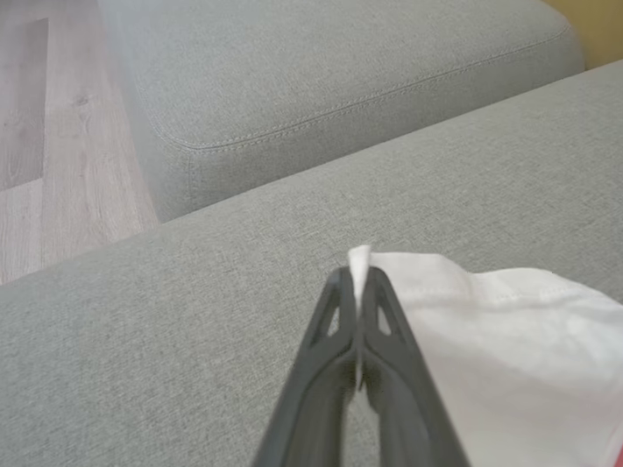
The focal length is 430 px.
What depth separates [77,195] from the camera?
3.139ft

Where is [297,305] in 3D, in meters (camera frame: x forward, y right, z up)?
(0.219, -0.007, -0.037)

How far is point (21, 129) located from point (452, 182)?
128.1 cm

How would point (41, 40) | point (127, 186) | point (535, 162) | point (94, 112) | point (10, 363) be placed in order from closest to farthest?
point (10, 363)
point (535, 162)
point (127, 186)
point (94, 112)
point (41, 40)

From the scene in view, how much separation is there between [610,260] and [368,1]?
1.522ft

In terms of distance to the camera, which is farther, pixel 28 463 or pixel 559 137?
pixel 559 137

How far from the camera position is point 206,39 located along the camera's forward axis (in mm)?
528

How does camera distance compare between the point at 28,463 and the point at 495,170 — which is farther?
the point at 495,170

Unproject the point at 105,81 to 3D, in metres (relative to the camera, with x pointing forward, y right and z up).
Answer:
(1.321, -0.600, 0.444)

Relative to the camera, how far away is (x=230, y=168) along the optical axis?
16.57 inches

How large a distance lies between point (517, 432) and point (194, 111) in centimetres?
40.7

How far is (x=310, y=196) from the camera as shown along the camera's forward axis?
0.950 ft

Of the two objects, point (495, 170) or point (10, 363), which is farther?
point (495, 170)

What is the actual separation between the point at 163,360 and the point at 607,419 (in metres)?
0.190

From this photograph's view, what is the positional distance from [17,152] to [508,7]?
1131 millimetres

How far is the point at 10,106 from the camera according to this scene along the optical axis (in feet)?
4.261

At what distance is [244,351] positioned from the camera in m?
0.206

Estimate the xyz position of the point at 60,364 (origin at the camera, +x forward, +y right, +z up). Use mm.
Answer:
(225, -126, -66)

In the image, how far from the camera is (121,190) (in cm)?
95.0

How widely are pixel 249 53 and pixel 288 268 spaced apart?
0.334 meters

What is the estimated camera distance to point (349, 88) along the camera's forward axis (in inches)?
17.45

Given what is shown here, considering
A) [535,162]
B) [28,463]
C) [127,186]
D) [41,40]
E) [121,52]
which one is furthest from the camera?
[41,40]

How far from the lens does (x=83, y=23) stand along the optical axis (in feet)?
5.647
